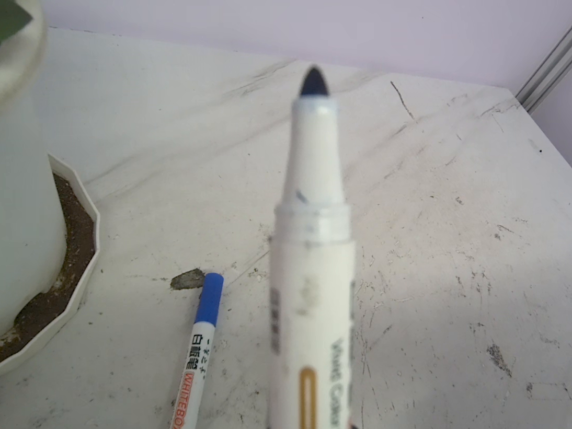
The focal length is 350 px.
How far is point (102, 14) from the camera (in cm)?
33.6
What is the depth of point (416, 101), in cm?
48.5
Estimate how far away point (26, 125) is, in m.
0.14
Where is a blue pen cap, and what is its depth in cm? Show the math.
Position in the image: (206, 314)
Endpoints: (205, 321), (214, 273)
Span in pixels = sqrt((214 - 205)^2 + (321 - 273)^2) = 49 px
Physical span: about 3.2 cm
Depth = focal length * physical span / span in pixels = 350 * 3.2 / 49 = 22.9 cm
